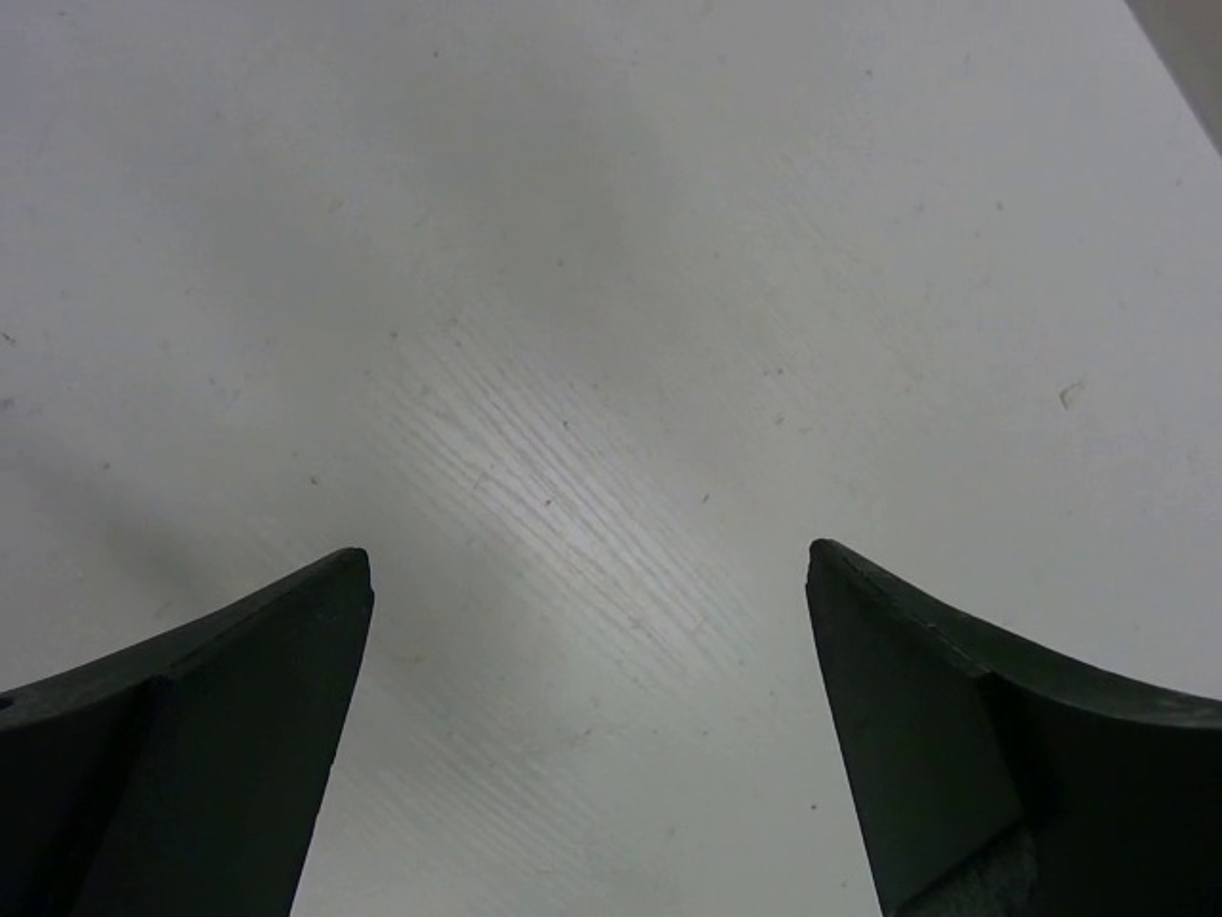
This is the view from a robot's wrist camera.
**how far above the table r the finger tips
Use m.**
Approx. 0.110 m.

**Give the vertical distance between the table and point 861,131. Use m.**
Approx. 0.000 m.

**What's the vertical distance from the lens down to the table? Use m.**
Approx. 0.252 m.

